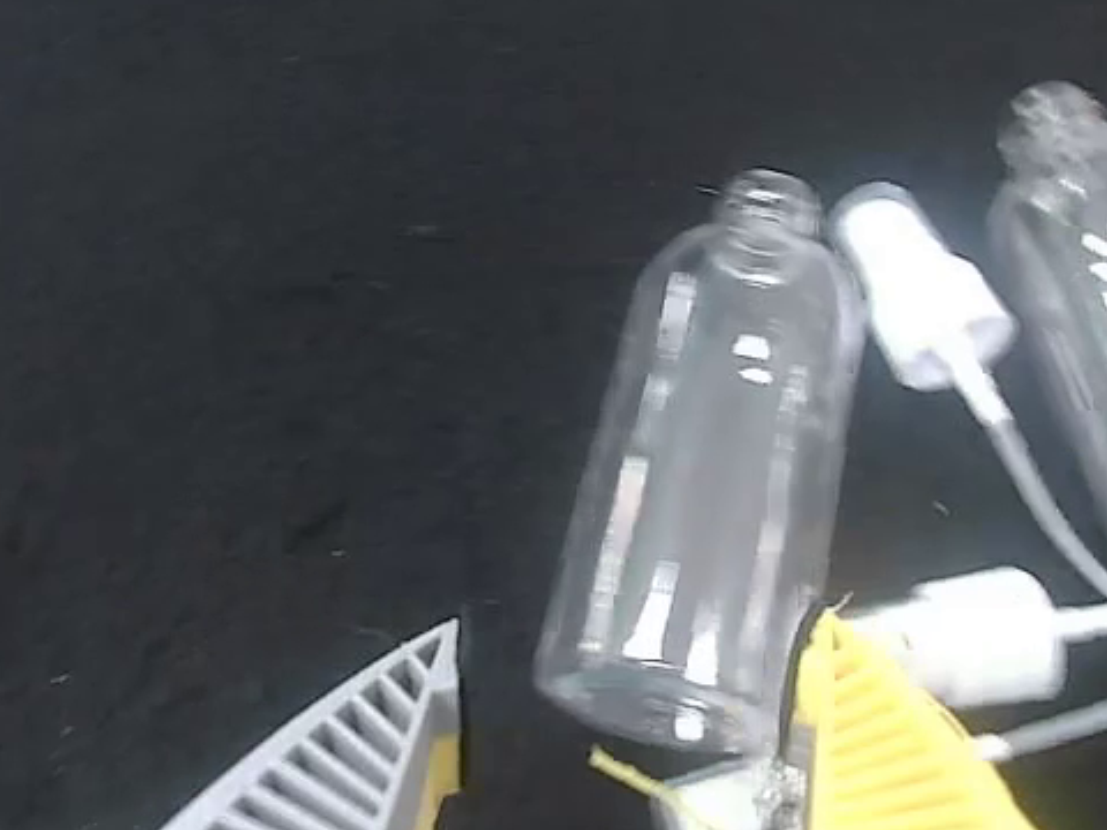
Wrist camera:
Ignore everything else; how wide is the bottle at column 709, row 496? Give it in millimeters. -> 46 mm
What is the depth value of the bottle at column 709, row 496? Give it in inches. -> 7 in
